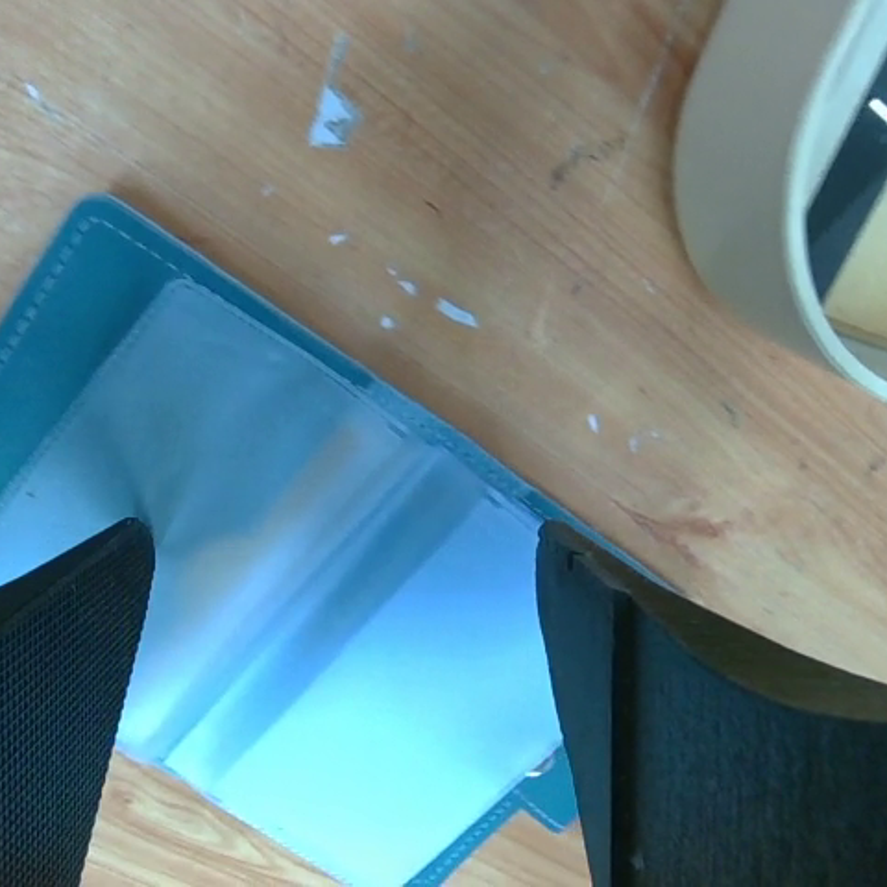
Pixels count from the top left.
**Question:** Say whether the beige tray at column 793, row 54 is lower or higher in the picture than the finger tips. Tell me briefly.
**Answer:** In the picture, the beige tray at column 793, row 54 appears higher than the finger tips.

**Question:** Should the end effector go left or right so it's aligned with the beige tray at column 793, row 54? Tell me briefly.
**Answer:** My answer: right.

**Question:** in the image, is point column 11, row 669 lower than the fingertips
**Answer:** Yes.

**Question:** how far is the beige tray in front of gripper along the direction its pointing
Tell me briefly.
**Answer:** Still 25 millimeters.

